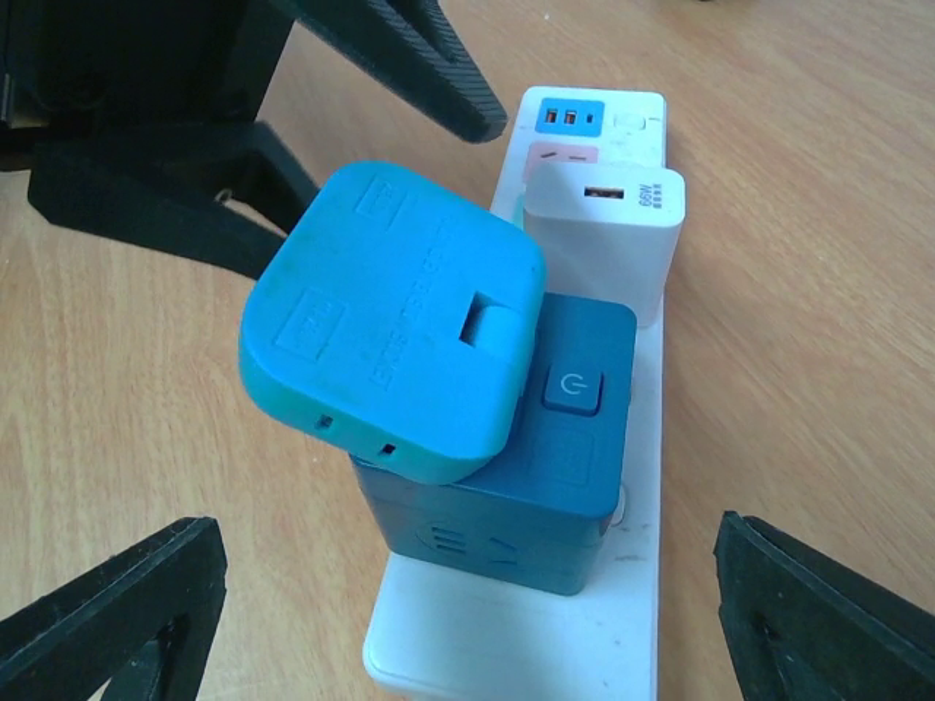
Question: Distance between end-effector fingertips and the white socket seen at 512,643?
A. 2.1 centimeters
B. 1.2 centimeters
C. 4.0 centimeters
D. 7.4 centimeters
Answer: D. 7.4 centimeters

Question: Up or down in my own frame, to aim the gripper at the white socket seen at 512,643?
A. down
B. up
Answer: A. down

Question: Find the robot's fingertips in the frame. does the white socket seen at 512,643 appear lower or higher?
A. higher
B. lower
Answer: B. lower

